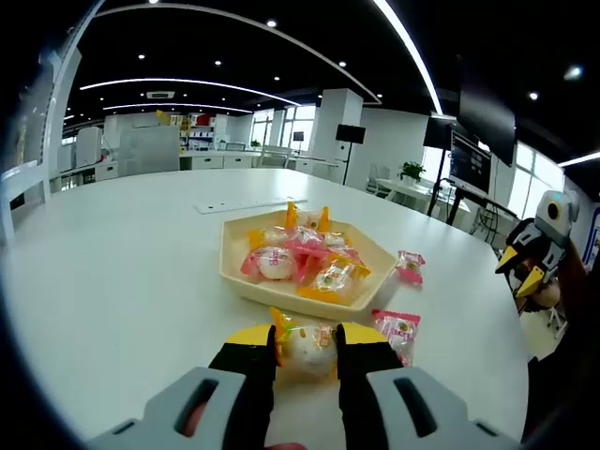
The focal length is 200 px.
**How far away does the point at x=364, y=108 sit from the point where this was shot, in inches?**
176.2 in

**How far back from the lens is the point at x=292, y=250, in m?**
0.195 m

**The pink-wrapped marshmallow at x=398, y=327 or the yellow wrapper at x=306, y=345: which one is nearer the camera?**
the yellow wrapper

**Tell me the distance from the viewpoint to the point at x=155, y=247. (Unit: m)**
0.209 m

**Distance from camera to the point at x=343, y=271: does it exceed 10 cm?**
yes

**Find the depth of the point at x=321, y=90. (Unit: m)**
4.088 m

